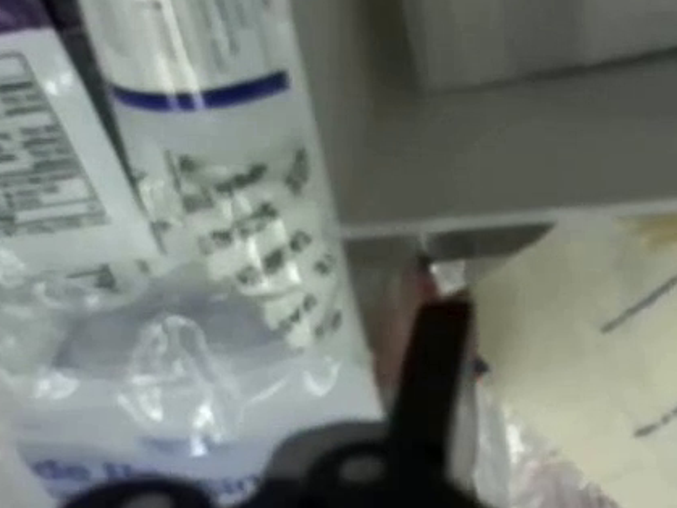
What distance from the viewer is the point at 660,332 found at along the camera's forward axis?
15.8cm

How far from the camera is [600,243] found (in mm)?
150

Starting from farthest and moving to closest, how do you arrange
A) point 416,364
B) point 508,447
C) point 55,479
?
point 55,479 → point 508,447 → point 416,364

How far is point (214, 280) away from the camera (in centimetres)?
19.3

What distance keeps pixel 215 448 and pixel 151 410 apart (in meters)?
0.013

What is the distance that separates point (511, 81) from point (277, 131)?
3.2 cm

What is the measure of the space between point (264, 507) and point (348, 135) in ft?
0.147

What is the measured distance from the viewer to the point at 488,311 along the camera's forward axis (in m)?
0.157

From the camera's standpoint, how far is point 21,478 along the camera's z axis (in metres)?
0.224

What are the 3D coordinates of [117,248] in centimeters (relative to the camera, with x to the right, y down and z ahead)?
(-3.3, -0.1, 19.5)

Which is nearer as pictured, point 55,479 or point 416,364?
point 416,364

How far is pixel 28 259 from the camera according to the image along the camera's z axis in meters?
0.200

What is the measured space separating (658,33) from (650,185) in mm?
30

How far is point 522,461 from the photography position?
0.199m

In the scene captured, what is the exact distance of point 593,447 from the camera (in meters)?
0.170

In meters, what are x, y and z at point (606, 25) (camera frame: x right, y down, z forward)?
(0.035, -0.030, 0.153)

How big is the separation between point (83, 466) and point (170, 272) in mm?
42

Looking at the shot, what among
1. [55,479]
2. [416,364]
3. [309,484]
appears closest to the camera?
[309,484]

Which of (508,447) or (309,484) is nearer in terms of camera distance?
(309,484)

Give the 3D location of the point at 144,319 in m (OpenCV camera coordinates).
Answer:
(-0.030, 0.011, 0.204)

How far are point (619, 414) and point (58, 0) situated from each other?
9.8cm

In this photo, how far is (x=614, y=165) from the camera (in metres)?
0.139
